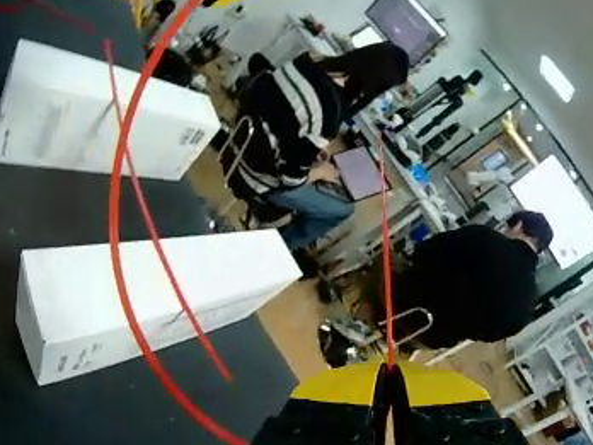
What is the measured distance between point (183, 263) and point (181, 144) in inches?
7.98

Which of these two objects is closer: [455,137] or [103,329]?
[103,329]

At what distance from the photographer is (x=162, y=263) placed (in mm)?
266

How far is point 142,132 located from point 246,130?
80.6 centimetres

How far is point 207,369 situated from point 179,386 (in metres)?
0.04

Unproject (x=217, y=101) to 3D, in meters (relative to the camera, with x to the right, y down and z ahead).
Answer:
(-0.583, -0.816, 2.370)

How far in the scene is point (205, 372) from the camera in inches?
13.78

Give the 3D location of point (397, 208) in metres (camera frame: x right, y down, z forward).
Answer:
(0.532, -0.071, 1.839)

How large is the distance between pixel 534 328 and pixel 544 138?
2.79 m

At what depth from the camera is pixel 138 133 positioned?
376mm

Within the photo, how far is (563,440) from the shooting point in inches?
121.08

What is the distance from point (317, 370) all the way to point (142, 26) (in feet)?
6.90

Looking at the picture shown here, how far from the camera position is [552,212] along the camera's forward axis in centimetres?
165.8

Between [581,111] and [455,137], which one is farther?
[455,137]

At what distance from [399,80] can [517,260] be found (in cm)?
79.0

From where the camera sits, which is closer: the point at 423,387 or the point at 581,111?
the point at 423,387

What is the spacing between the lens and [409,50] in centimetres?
214.9

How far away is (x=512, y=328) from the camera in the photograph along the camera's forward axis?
1.16m

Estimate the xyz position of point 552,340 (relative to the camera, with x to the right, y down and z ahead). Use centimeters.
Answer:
(288.4, 144.9, 324.1)

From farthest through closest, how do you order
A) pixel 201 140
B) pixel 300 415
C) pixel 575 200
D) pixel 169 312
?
pixel 575 200, pixel 201 140, pixel 169 312, pixel 300 415

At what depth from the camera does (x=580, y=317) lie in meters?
3.12

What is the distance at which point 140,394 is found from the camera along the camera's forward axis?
11.19 inches

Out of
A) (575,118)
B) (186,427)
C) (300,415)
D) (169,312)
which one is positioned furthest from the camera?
(575,118)
